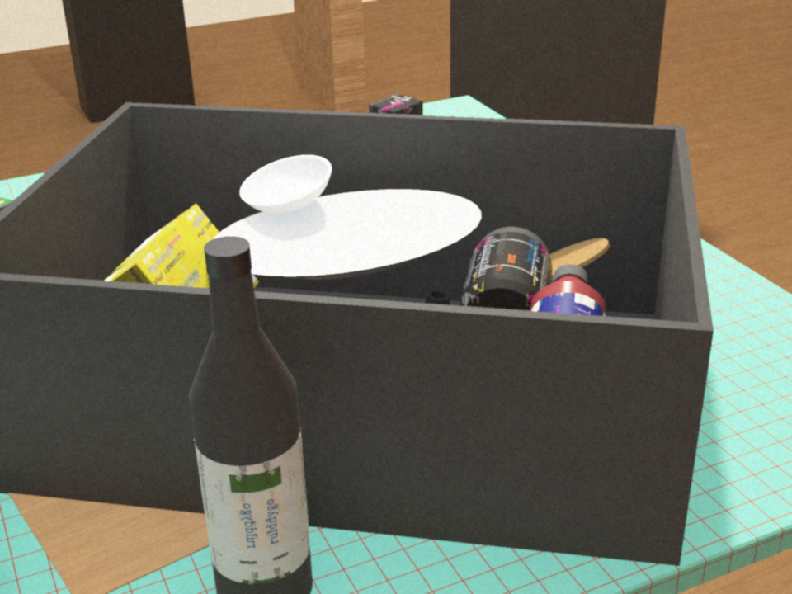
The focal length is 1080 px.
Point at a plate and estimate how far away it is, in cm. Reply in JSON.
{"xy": [354, 233], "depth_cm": 105.8}
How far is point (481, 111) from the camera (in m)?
1.776
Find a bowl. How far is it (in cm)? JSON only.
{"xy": [286, 184], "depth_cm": 113.2}
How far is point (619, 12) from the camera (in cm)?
244.6
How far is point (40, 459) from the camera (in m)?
0.932
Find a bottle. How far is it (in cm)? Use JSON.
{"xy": [248, 440], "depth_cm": 73.8}
